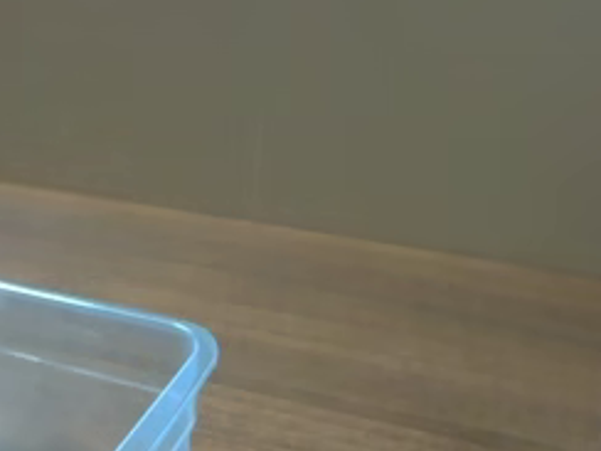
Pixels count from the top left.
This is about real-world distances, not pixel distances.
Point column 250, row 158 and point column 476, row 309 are 8.7 inches apart.
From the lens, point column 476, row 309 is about 21.8 inches away.
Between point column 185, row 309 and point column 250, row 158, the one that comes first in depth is point column 185, row 309.
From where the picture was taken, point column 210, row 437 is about 16.1 inches away.
